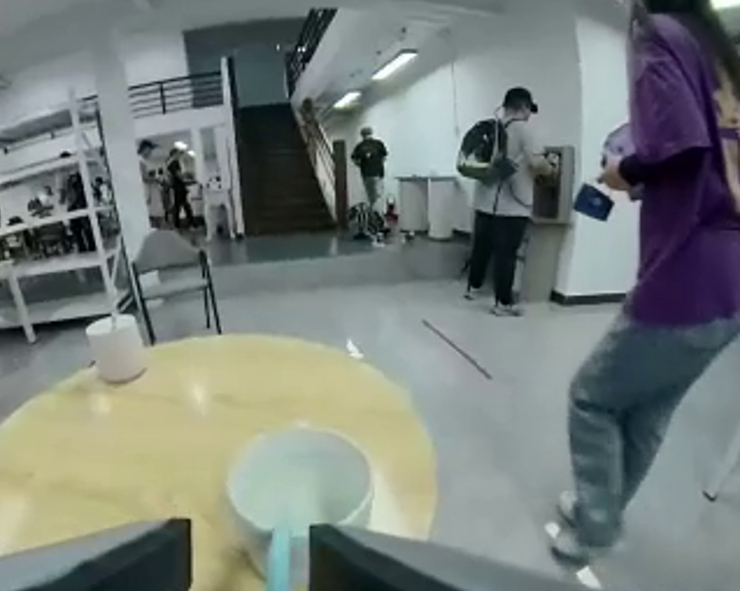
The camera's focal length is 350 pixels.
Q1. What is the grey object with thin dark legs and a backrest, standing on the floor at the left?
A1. A chair

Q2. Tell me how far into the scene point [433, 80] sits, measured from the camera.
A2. 482 cm

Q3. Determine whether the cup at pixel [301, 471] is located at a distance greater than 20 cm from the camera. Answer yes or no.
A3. yes

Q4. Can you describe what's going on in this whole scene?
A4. A pale yellow table with a white cup-like container and a pale bowl-like container on it stands in a large indoor space with white walls and a grey floor. A person in a purple top and jeans is on the right, and someone with a backpack stands facing a unit by the wall. More people are in the background, near a dark staircase and some white shelving.

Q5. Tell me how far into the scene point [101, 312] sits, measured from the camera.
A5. 250 cm

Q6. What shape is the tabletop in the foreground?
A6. Round

